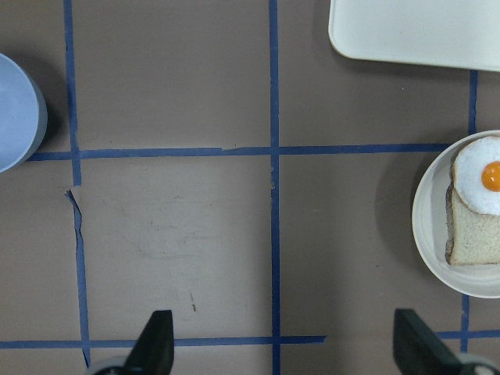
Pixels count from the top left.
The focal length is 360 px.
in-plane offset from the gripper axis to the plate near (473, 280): Right by 26cm, down by 9cm
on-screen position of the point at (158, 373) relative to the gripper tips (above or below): Below
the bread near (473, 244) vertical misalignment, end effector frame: Down by 4cm
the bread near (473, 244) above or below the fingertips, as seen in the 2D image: Above
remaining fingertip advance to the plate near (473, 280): 28cm
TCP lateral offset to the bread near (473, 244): Right by 25cm
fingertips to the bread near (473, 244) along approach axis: 27cm
